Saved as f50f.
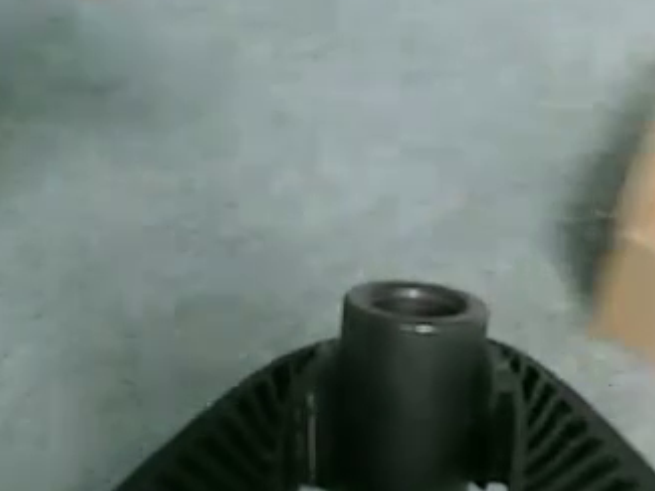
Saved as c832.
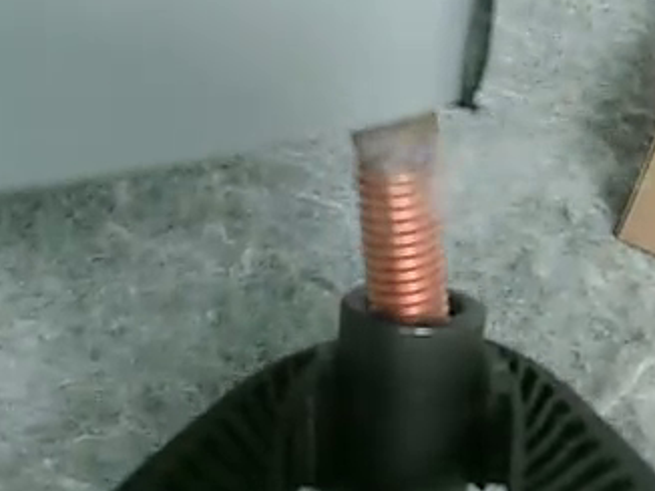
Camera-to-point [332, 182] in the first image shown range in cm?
33.8

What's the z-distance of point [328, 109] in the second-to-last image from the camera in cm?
36.6

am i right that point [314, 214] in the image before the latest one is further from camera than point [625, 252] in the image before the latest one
Yes.

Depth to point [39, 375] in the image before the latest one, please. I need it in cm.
27.7

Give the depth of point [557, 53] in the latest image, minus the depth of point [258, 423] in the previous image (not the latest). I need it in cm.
21.0

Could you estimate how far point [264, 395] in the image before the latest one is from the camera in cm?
11.6

